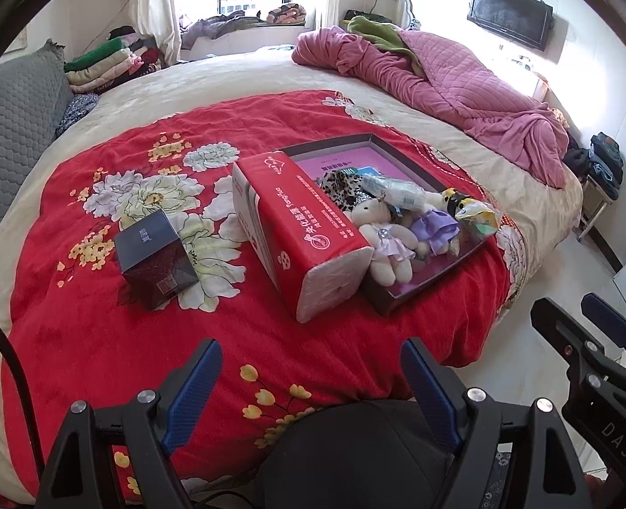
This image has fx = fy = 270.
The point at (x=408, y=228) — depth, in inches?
11.3 in.
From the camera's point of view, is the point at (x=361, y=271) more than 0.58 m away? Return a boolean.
False
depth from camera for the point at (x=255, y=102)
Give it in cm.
Around 60.8 cm.
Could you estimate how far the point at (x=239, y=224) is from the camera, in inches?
Estimated at 13.1 in.
